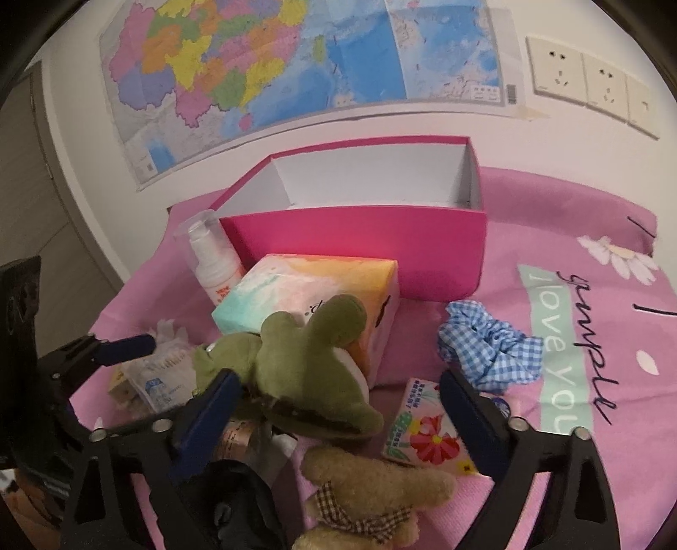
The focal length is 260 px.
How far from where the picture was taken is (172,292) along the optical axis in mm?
296

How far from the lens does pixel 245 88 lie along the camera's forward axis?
280 millimetres

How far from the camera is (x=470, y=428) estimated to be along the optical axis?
7.3cm

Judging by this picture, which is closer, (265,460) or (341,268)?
(265,460)

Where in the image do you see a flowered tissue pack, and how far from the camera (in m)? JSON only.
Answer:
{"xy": [427, 432], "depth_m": 0.109}

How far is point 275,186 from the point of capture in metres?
0.328

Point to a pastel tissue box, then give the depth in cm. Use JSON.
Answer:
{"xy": [305, 288], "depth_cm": 16.3}

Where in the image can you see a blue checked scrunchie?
[491, 347]

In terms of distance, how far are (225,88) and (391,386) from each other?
46.0cm

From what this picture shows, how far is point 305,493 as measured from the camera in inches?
4.77

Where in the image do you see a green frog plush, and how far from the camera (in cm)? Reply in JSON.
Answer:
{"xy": [309, 372], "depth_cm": 10.3}

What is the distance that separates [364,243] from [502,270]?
132 millimetres

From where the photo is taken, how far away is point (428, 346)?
171 millimetres

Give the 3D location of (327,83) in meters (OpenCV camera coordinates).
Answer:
(-0.017, -0.273, 0.252)

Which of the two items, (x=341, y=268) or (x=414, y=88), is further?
(x=414, y=88)

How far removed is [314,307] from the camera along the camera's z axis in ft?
0.490

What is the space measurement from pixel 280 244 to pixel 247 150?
10.84 inches

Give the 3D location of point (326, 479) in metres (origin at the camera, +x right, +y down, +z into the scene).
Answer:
(-0.006, 0.078, 0.091)

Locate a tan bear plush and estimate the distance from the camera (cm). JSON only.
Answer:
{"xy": [372, 495], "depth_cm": 8.8}

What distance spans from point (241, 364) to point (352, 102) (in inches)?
12.70

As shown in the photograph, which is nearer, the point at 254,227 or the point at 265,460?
the point at 265,460

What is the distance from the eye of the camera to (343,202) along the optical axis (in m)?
0.331
